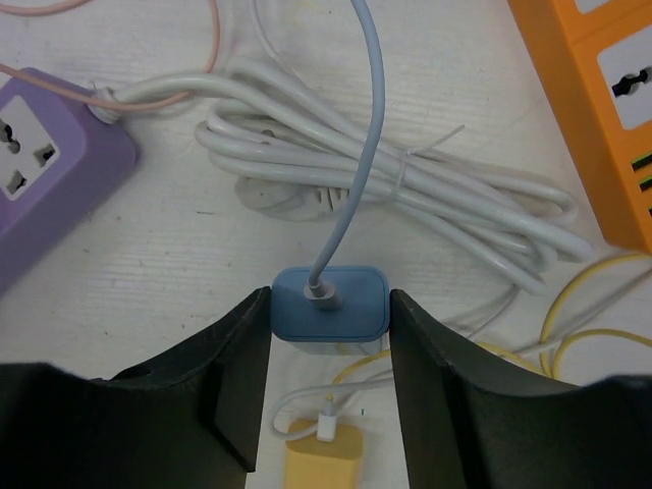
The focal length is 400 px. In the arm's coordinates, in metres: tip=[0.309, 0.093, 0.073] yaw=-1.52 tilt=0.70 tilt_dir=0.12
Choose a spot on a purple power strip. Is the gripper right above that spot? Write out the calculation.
Purple power strip: at (89, 157)
Spot straight below the gripper: (330, 299)
Error right in the picture: about -0.106 m
Error up in the picture: about 0.053 m
Picture right, in the arm's axes = (cos(yaw), sin(yaw)) = (cos(-1.52), sin(-1.52)) = (0.051, -0.999)
Picture up, in the arm's axes = (-sin(yaw), cos(yaw)) = (0.999, 0.051)
Move = error right * picture right + error up * picture up = -0.106 * (0.051, -0.999) + 0.053 * (0.999, 0.051) = (0.048, 0.109) m
Goal = tip + move = (0.309, 0.093) + (0.048, 0.109) = (0.357, 0.202) m
Distance to move = sqrt(0.048^2 + 0.109^2) = 0.119 m
Lined up (within 0.02 m)? 0.119 >= 0.02, so no
